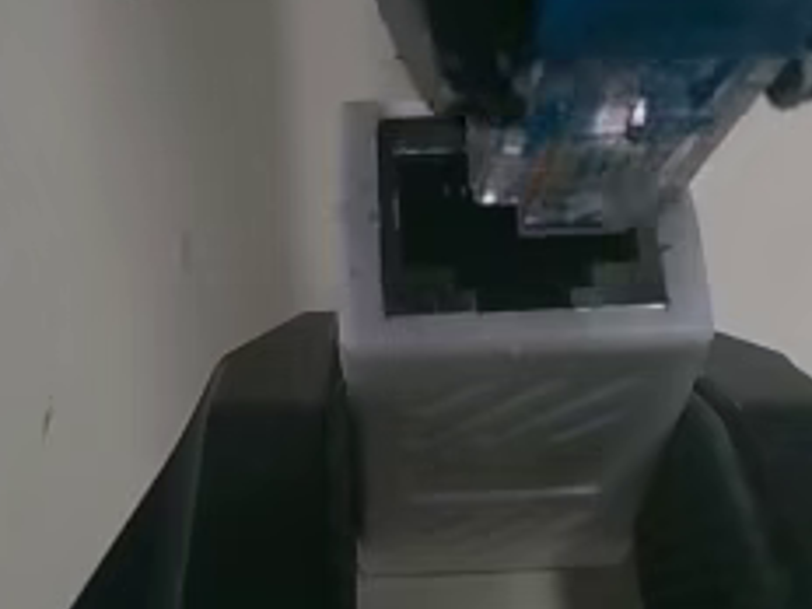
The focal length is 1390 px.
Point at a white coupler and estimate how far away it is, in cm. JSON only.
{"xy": [519, 330], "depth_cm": 7.4}
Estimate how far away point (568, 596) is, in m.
0.096
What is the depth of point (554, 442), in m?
0.082
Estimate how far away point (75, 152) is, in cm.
12.3
